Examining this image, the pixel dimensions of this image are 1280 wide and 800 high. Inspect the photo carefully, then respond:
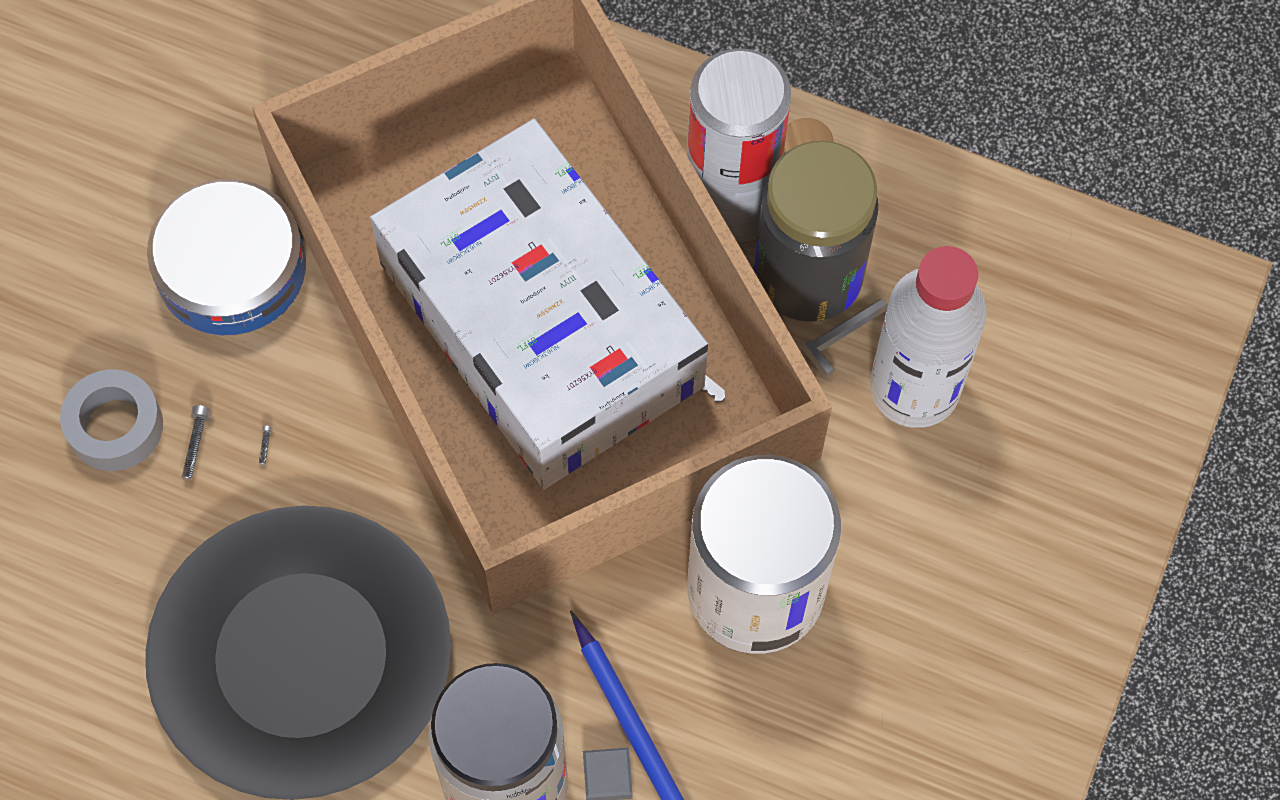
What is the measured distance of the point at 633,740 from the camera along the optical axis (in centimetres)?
121.3

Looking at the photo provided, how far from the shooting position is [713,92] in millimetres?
1219

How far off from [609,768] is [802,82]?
3.673 ft

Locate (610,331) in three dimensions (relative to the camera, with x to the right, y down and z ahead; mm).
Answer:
(-16, -36, 1239)

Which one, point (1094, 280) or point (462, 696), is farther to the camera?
point (1094, 280)

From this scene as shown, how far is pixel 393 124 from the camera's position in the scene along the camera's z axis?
135.4 centimetres

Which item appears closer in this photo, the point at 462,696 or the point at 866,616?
the point at 462,696

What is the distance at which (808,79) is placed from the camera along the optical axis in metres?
2.198

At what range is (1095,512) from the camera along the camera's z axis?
1.273 meters

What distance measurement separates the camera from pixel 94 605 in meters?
1.249

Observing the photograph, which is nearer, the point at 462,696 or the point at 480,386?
the point at 462,696

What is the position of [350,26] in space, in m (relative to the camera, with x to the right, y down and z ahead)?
(-0.172, -0.223, 1.388)

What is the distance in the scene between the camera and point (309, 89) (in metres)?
1.286

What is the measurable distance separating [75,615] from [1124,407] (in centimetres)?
58.5

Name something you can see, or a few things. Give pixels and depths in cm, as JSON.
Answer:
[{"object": "can", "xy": [738, 132], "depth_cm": 121.3}, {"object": "plate", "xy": [297, 652], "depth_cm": 123.6}]

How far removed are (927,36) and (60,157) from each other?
1077 millimetres

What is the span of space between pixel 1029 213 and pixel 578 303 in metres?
0.281

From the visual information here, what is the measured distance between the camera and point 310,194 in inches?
49.63
